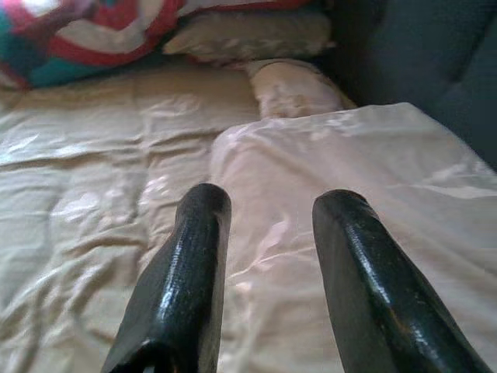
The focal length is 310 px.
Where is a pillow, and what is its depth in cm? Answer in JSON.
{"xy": [214, 36], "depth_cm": 77.0}
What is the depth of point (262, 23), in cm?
78.7
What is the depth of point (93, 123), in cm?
69.2
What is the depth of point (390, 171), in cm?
41.6
